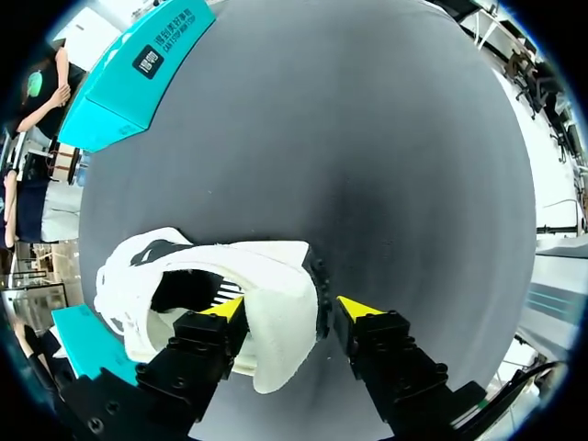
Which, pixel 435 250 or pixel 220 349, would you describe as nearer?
pixel 220 349

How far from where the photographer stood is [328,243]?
0.172 meters

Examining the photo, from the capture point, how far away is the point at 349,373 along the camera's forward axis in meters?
0.159

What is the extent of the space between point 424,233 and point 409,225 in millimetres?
19

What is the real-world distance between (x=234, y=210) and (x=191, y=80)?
0.810ft

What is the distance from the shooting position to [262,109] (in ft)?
0.626

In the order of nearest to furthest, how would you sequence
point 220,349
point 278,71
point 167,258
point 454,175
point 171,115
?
point 220,349 < point 167,258 < point 454,175 < point 278,71 < point 171,115

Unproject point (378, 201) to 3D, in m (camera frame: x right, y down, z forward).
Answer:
(0.079, -0.022, 0.166)

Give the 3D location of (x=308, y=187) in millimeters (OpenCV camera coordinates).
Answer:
(14, -34, 178)

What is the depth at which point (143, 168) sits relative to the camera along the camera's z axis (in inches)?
8.64

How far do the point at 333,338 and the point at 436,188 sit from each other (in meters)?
0.184

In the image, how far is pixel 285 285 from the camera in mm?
97

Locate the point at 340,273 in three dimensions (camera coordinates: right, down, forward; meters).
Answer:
(0.043, 0.044, 0.169)

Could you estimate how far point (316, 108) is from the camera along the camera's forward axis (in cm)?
18.1

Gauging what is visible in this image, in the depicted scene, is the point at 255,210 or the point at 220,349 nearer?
the point at 220,349

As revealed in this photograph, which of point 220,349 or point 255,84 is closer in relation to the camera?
point 220,349

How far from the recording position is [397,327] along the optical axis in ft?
0.215

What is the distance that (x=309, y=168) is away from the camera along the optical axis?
178mm

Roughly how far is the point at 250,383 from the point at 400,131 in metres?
0.338

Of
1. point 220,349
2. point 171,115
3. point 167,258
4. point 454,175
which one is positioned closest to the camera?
point 220,349

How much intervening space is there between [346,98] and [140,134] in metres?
0.328

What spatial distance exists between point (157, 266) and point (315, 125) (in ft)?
0.614

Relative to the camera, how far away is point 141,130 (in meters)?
0.222
